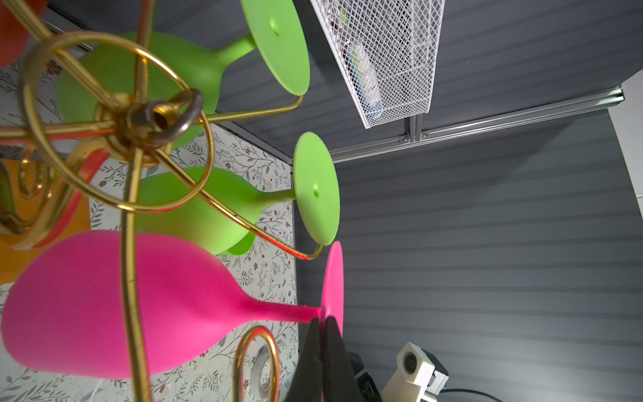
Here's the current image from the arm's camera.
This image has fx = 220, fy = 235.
spatial distance the spot at pixel x=418, y=216 to the spot at pixel x=251, y=352 (cm) = 60.5
the spot at pixel x=285, y=65 depth estimate (cm) = 13.9
the spot at pixel x=231, y=156 / the spot at pixel x=285, y=65 distance (cm) = 47.8
camera-to-spot at pixel x=231, y=156 distance (cm) = 56.9
the spot at pixel x=480, y=243 camera range (cm) = 66.5
the spot at pixel x=251, y=352 observed depth (cm) = 55.8
the spot at pixel x=418, y=216 camera depth (cm) = 73.9
foreground pick, the spot at pixel x=57, y=379 vs the spot at pixel x=490, y=221 = spot at pixel x=57, y=379
